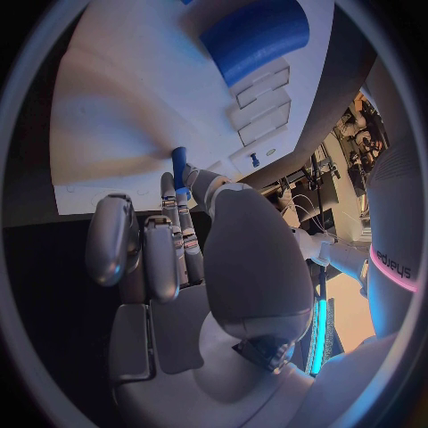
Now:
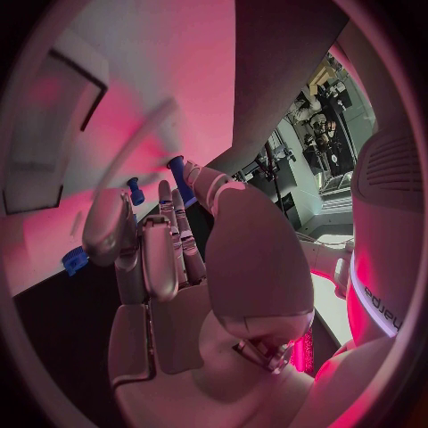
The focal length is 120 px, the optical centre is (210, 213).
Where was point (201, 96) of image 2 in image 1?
[292, 124]
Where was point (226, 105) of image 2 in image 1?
[298, 128]
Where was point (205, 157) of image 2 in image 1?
[279, 154]
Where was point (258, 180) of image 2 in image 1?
[301, 190]
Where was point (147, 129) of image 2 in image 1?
[273, 133]
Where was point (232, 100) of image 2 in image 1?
[301, 126]
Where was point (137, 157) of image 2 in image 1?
[263, 142]
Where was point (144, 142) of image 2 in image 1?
[270, 137]
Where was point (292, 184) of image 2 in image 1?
[334, 201]
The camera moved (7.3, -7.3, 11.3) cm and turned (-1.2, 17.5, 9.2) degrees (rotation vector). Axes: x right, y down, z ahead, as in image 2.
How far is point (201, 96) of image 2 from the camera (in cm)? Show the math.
Same point in image 1: (292, 124)
Lens distortion: too large to triangulate
Estimated depth ≈ 7.5 cm
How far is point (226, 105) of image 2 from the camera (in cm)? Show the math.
Same point in image 1: (298, 128)
Lens distortion: too large to triangulate
Estimated depth ≈ 9.8 cm
